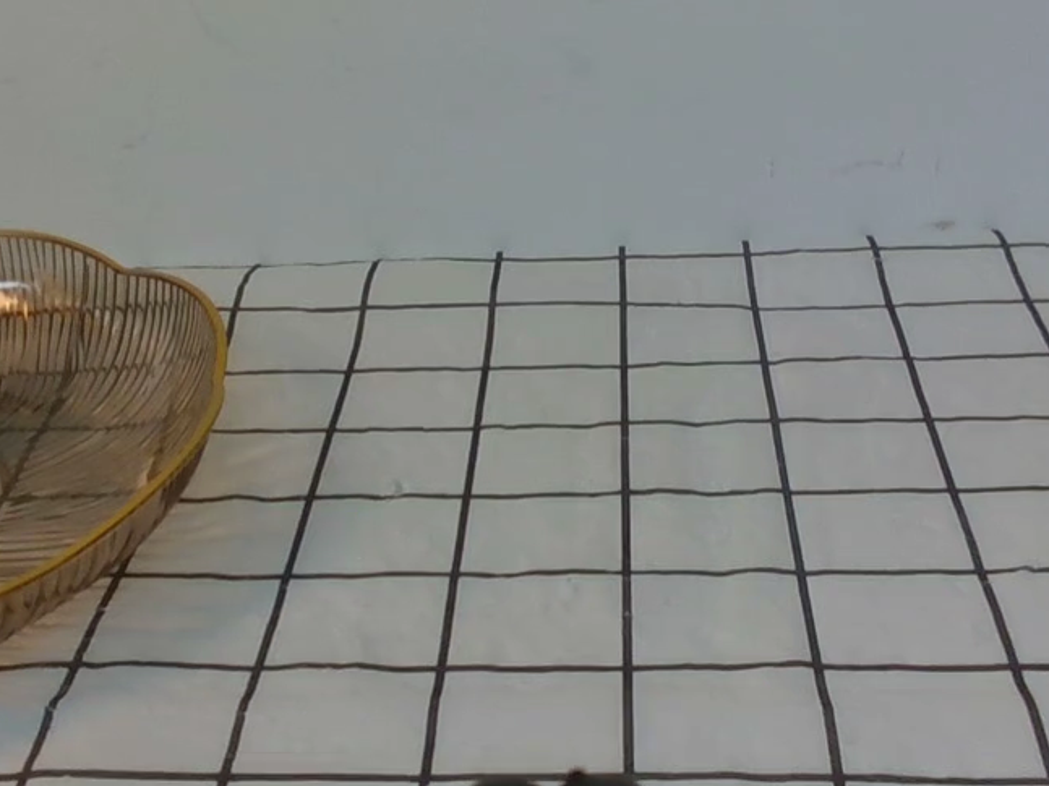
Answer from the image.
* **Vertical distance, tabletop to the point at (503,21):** 9 cm
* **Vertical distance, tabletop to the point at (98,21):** 9 cm
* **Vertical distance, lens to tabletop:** 25 cm
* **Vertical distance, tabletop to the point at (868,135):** 4 cm
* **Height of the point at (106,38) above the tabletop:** 9 cm
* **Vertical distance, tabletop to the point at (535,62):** 7 cm
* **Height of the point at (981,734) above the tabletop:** 0 cm
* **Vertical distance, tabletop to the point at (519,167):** 3 cm
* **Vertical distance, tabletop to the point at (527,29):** 9 cm
